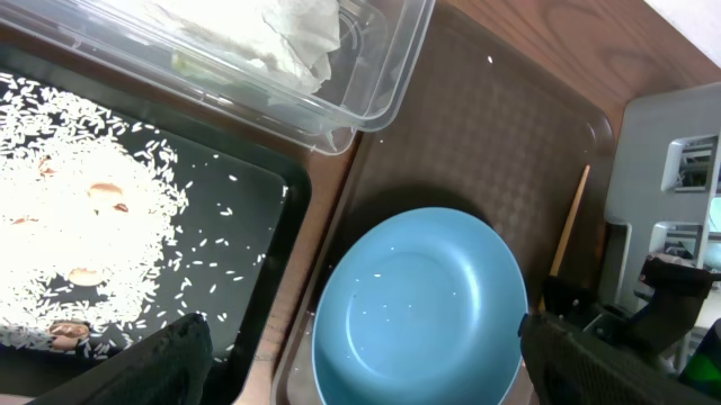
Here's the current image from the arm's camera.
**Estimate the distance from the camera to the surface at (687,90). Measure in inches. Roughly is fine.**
About 16 in.

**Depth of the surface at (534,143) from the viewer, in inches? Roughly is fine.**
About 16 in.

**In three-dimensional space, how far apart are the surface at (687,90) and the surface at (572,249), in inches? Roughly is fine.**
About 9 in.

